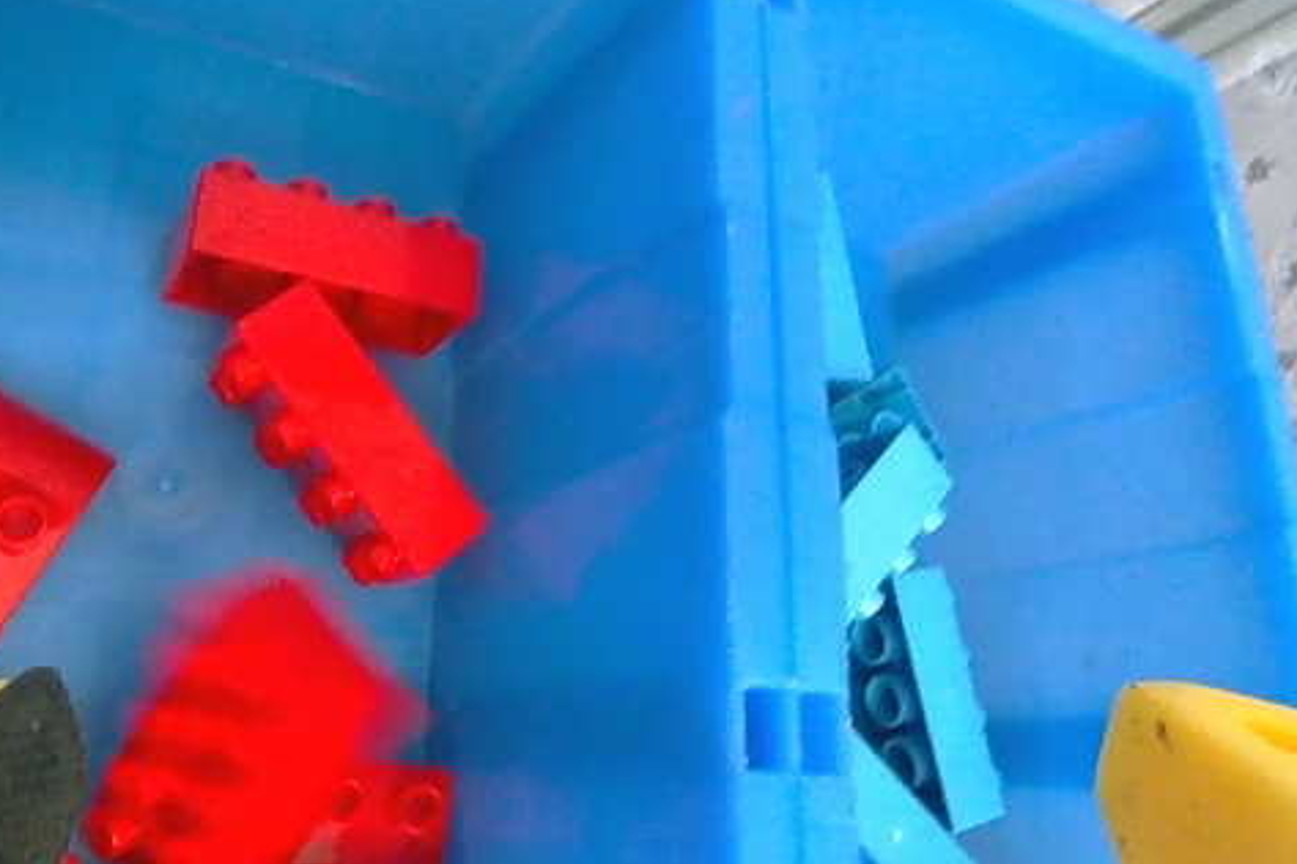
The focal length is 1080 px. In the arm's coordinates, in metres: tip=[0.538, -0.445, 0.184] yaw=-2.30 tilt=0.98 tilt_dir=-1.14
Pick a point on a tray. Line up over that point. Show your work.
Tray: at (763, 204)
Where the gripper would land: (238, 777)
Gap right in the picture: about 0.058 m
Gap up in the picture: about 0.091 m
Picture right, in the arm's axes = (cos(yaw), sin(yaw)) = (cos(-2.30), sin(-2.30)) = (-0.666, -0.746)
Picture up, in the arm's axes = (-sin(yaw), cos(yaw)) = (0.746, -0.666)
Move = gap right * picture right + gap up * picture up = 0.058 * (-0.666, -0.746) + 0.091 * (0.746, -0.666) = (0.029, -0.104) m
New position = tip + move = (0.538, -0.445) + (0.029, -0.104) = (0.567, -0.549) m
Distance to move = sqrt(0.029^2 + (-0.104)^2) = 0.108 m
Already lined up (within 0.02 m)? 0.108 >= 0.02, so no
